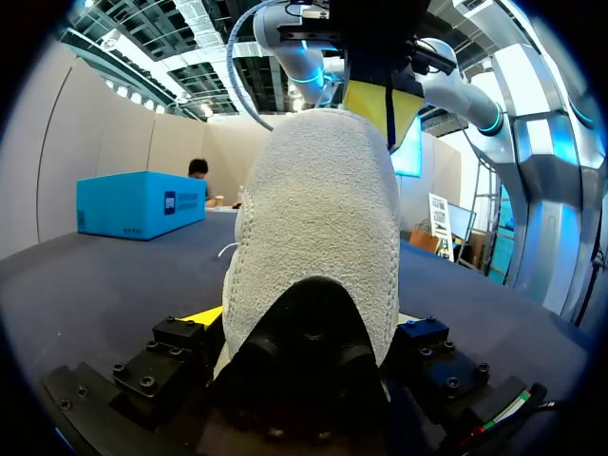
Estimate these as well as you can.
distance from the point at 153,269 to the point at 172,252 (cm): 8.2
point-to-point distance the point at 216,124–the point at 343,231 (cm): 291.2
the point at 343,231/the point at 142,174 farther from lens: point at 142,174
